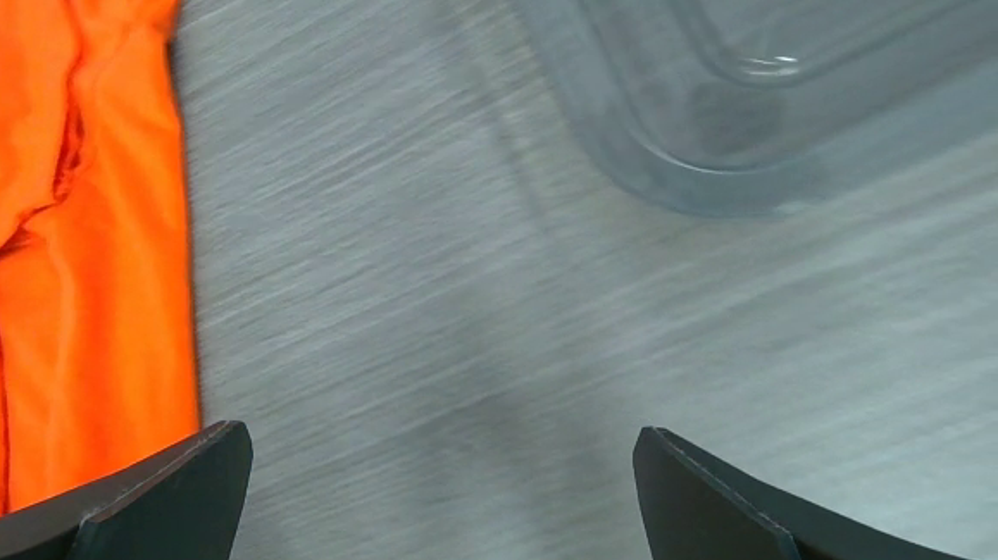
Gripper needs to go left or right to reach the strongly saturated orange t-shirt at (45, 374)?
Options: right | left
left

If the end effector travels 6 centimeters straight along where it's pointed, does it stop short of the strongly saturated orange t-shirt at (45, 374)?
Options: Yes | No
Yes

